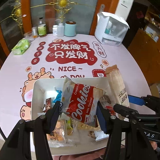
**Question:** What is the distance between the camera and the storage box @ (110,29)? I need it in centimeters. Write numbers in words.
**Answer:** Fifty-one centimetres

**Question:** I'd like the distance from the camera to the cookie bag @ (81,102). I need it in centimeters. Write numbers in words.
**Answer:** Eleven centimetres

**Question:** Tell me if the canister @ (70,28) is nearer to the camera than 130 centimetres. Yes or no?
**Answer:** Yes

